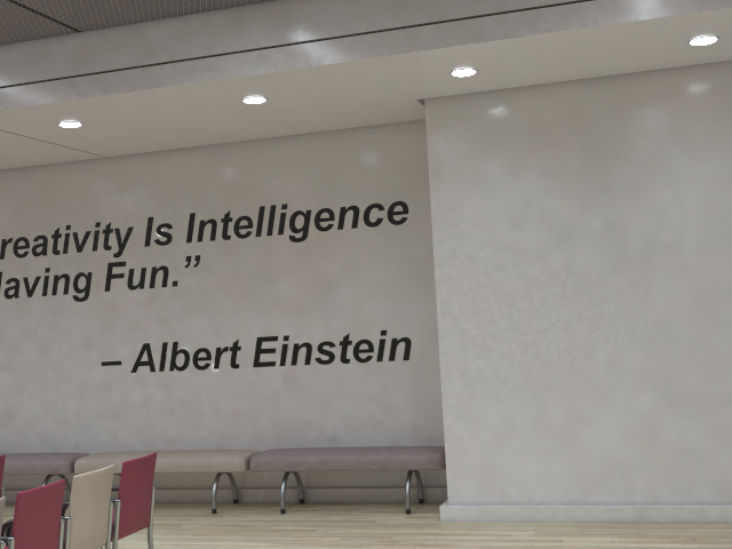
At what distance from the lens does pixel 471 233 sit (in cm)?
838

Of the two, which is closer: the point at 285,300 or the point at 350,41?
the point at 350,41

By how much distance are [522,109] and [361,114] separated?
4.80 ft

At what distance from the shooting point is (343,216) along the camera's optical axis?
9591 millimetres

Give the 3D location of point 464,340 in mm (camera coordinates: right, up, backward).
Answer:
(816, -544, -8365)

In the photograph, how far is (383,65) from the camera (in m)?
7.28

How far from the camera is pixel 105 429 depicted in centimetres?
1028

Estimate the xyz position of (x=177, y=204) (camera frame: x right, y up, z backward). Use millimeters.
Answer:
(-1869, 696, -10094)

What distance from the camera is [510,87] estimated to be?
27.0 ft

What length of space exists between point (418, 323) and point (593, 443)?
81.5 inches

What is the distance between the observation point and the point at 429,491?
923 cm

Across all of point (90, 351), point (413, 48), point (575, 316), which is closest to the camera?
point (413, 48)

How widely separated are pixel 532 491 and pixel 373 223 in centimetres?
290

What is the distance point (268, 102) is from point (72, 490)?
11.9 ft

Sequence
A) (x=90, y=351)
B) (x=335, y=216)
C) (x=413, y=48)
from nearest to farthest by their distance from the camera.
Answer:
1. (x=413, y=48)
2. (x=335, y=216)
3. (x=90, y=351)

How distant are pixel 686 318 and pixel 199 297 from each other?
4644 mm

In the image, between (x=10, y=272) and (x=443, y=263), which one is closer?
(x=443, y=263)

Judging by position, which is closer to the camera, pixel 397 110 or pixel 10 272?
pixel 397 110

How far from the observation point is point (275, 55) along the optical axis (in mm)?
7258

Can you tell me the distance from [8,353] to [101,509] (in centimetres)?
492

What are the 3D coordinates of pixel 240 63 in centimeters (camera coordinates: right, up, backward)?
(-90, 151, -733)

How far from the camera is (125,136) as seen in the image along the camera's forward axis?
9265 millimetres

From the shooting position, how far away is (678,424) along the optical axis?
786cm
